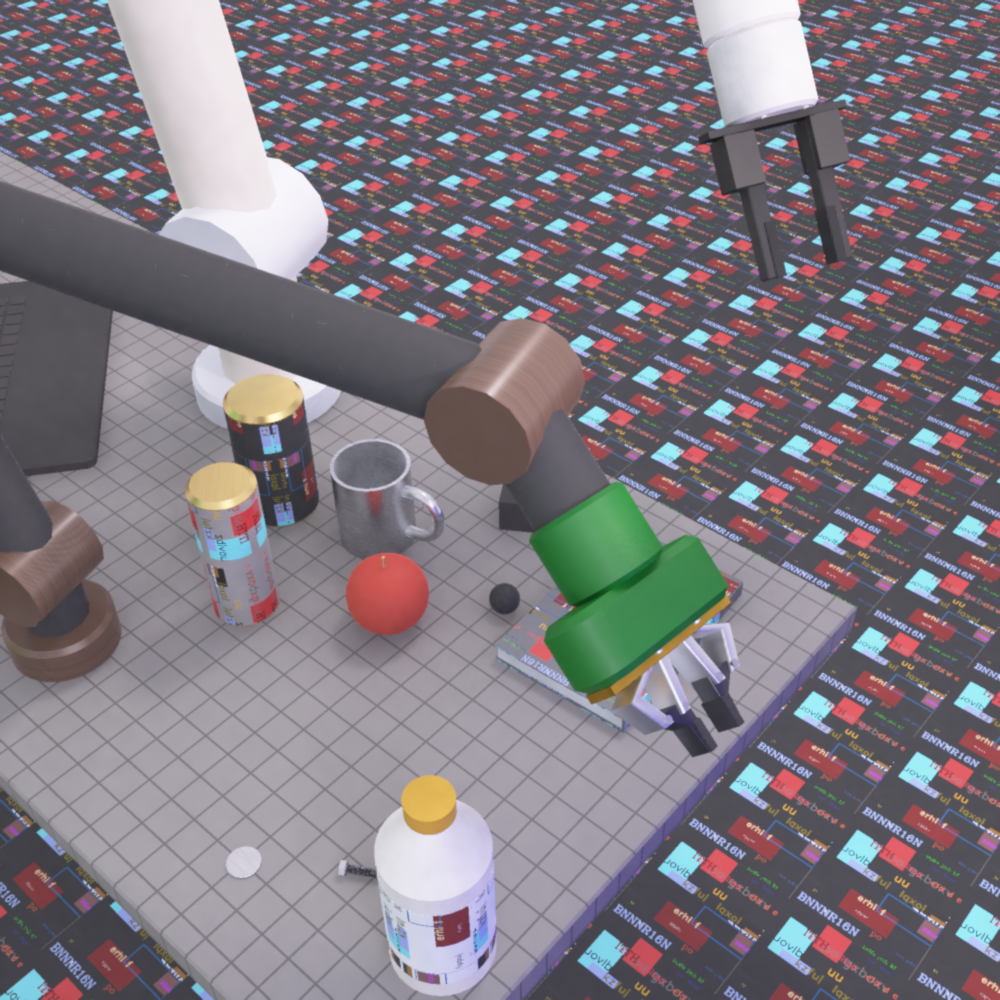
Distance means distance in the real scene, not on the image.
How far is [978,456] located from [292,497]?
56.18 inches

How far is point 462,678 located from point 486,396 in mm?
362

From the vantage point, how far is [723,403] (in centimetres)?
221.2

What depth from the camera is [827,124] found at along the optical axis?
0.906m

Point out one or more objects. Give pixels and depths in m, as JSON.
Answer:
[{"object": "can", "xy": [274, 445], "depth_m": 1.017}]

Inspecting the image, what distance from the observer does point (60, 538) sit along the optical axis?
2.981 ft

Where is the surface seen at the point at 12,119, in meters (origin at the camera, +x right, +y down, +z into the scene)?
(-1.227, -0.958, 3.126)

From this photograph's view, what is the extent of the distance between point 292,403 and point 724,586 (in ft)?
1.480

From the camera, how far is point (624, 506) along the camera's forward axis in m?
0.667

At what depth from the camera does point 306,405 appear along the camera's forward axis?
3.839ft

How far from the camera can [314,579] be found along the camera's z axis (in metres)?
1.034

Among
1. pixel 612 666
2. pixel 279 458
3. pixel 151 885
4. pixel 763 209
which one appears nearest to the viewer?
pixel 612 666

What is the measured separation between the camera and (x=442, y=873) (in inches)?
27.13

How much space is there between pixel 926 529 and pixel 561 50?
1971mm

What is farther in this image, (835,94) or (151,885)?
(835,94)

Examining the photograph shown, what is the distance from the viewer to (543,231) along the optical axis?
2668mm

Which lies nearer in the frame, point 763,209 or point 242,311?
point 242,311

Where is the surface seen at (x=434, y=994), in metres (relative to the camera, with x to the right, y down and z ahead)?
(-0.040, 0.304, 0.765)
